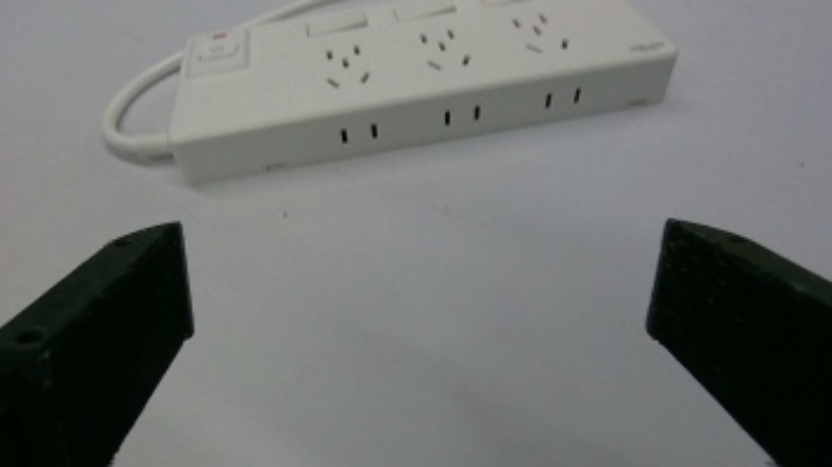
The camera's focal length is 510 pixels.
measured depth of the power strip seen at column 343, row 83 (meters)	0.217
